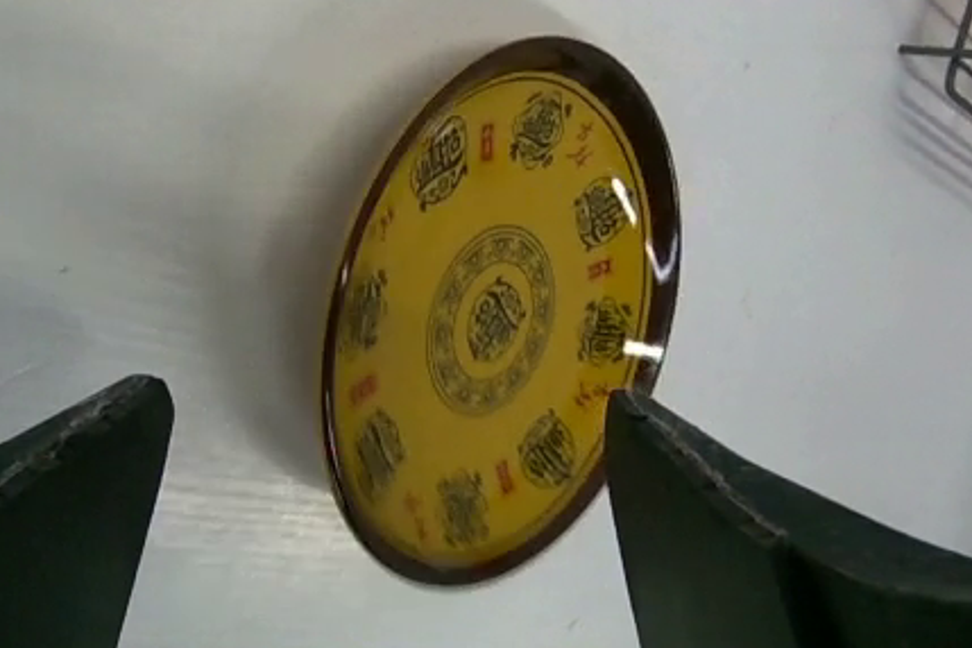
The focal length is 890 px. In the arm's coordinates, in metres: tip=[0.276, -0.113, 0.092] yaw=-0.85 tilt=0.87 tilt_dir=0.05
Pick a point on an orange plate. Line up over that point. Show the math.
Orange plate: at (510, 263)
Where the gripper would land: (194, 310)
Offset right in the picture ≈ 0.096 m
Offset up in the picture ≈ 0.001 m
Picture right, in the arm's axes = (cos(yaw), sin(yaw)) = (cos(-0.85), sin(-0.85)) = (0.660, -0.751)
Picture up, in the arm's axes = (-sin(yaw), cos(yaw)) = (0.751, 0.660)
Move = offset right × picture right + offset up × picture up = 0.096 × (0.660, -0.751) + 0.001 × (0.751, 0.660) = (0.064, -0.071) m
New position = tip + move = (0.276, -0.113) + (0.064, -0.071) = (0.340, -0.184) m
Distance to move = √(0.064² + (-0.071)²) = 0.096 m
Lined up before moving (within 0.02 m)? 0.096 ≥ 0.02, so no
